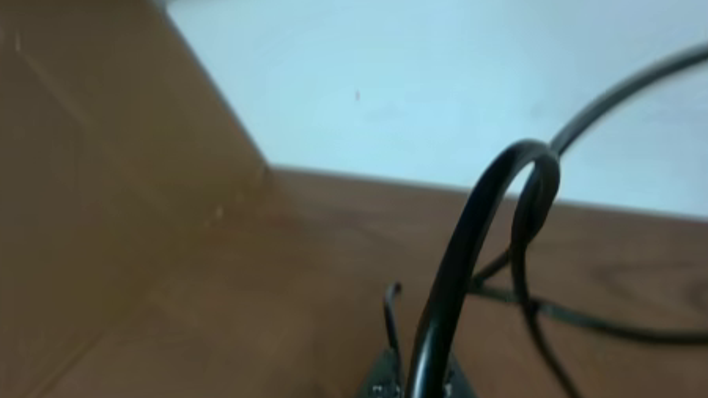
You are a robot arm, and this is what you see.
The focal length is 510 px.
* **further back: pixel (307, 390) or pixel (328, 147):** pixel (328, 147)
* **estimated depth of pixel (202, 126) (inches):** 38.2
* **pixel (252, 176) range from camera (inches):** 41.9
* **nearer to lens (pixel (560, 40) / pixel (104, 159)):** pixel (560, 40)
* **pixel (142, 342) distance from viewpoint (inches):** 32.2
